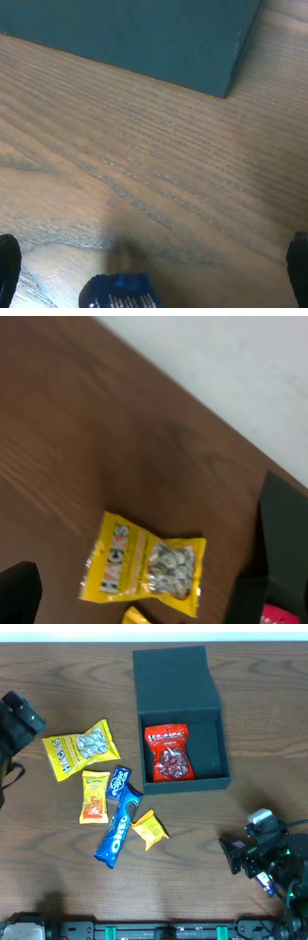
1. From the wrist camera view, how far is the red packet at x=275, y=623 from the fingertips in centimeters? A rough figure will do. Number only.
41
